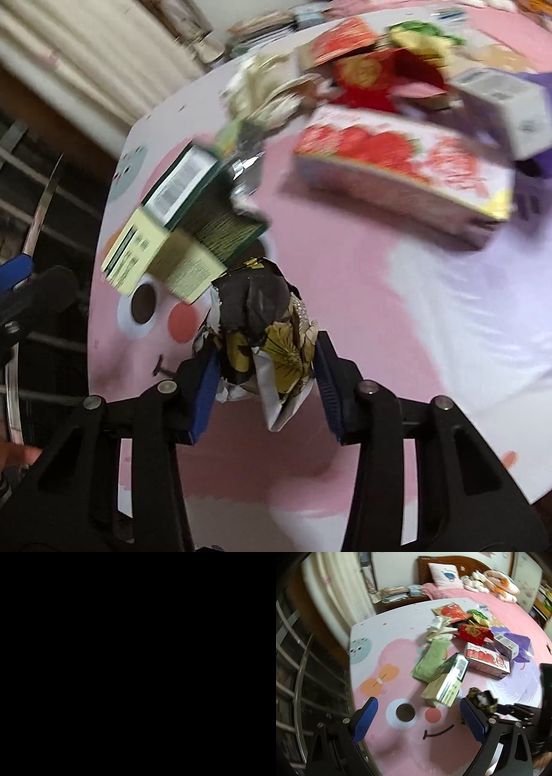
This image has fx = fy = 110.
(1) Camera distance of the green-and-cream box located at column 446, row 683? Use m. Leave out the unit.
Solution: 0.156
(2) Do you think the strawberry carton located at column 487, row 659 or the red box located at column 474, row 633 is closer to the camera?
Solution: strawberry carton
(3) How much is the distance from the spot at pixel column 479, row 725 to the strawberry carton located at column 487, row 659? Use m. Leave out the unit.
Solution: 0.206
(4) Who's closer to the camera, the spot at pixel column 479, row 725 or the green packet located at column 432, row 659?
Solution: spot at pixel column 479, row 725
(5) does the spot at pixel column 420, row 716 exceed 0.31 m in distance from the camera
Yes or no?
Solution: no
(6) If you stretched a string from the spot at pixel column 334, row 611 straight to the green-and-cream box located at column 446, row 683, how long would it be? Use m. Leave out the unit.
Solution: 0.569
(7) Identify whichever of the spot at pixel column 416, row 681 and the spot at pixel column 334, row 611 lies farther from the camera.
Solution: spot at pixel column 334, row 611
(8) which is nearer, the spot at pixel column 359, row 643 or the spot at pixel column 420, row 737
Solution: spot at pixel column 420, row 737
